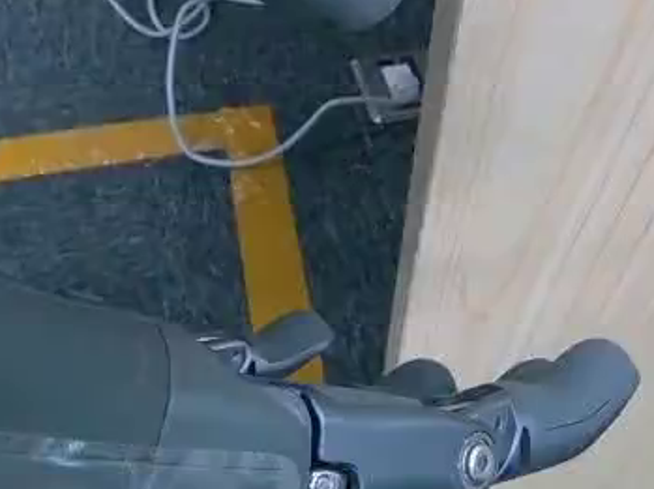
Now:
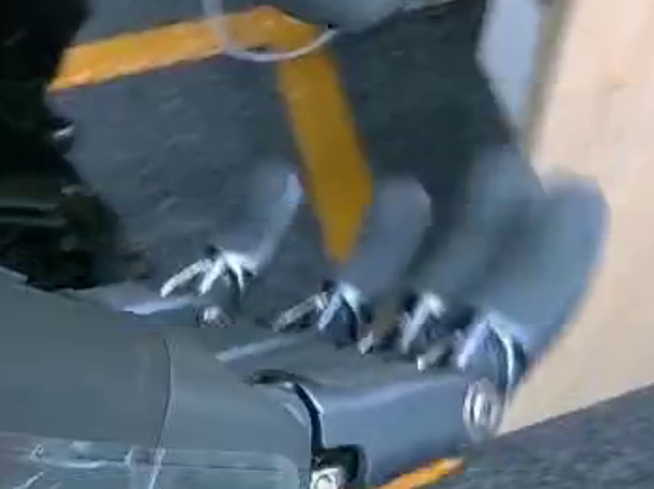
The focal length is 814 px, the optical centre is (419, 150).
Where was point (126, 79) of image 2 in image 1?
[74, 175]
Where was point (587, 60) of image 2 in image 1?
[441, 297]
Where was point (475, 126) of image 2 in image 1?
hidden
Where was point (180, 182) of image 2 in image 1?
[113, 289]
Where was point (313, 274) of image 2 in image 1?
hidden
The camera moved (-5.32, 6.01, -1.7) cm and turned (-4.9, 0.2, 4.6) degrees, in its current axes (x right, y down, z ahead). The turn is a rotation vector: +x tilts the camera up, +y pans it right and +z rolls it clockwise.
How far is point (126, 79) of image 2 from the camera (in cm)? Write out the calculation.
In image 1: (74, 175)
Lens distortion: small
Corrected for the turn = (74, 175) rotated by (4.9, -0.2, -4.6) degrees = (71, 133)
Parallax in x = 71 - 126 = -55 px
Pixels from centre = 71 - 419 = -348 px
Depth = (focal length * move right - pixels from centre * move ahead) / parallax = (814 * (-5.32) - (-348) * (-1.7)) / (-55) = (-4330.48 - 591.6) / (-55) = -4922.08 / (-55) = 89.5 cm
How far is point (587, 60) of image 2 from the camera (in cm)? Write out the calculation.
In image 1: (441, 297)
Lens distortion: small
Corrected for the turn = (441, 297) rotated by (4.9, -0.2, -4.6) degrees = (447, 224)
Parallax in y = 224 - 60 = 164 px
Pixels from centre = 224 - 150 = 74 px
Depth = (focal length * move down - pixels from centre * move ahead) / parallax = (814 * 6.01 - 74 * (-1.7)) / 164 = (4892.14 - (-125.8)) / 164 = 5017.94 / 164 = 30.6 cm
